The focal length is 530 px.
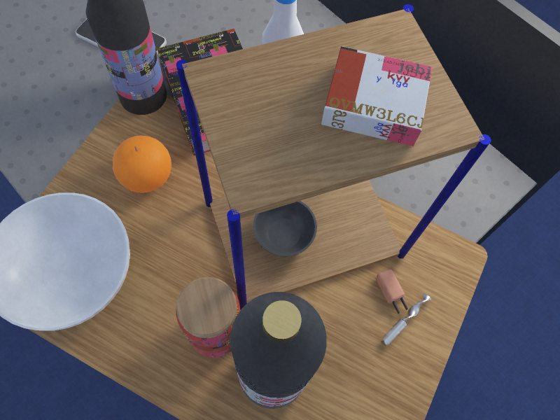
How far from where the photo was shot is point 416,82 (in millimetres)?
475

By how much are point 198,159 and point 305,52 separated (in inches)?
8.31

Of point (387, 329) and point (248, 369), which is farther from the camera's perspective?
point (387, 329)

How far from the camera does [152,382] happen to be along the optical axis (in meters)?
0.686

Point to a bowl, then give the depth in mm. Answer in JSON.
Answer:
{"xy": [60, 261], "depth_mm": 744}

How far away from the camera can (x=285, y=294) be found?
49.4 cm

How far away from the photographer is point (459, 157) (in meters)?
0.844

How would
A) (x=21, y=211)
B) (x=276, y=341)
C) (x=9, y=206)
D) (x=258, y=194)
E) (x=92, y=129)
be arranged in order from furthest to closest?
(x=9, y=206) → (x=92, y=129) → (x=21, y=211) → (x=258, y=194) → (x=276, y=341)

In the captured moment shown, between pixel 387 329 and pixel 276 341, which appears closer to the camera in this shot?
pixel 276 341

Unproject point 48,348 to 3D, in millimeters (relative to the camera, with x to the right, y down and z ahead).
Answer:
(-634, 379, 1461)

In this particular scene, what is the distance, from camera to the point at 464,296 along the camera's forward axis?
0.749m

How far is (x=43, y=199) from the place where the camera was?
2.381 feet

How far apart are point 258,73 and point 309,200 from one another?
312mm

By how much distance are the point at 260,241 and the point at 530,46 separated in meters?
0.490

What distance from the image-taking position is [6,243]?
2.360 ft

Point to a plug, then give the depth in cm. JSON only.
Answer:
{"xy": [390, 288], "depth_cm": 72.8}

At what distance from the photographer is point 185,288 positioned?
603 millimetres

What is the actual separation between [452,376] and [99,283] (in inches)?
43.04

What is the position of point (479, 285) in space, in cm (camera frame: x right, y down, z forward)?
(59.2, 22.3, 158.1)

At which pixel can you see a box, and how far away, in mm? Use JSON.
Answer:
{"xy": [377, 96], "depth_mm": 467}

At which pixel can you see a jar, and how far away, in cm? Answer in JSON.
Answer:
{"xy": [208, 315], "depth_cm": 59.1}
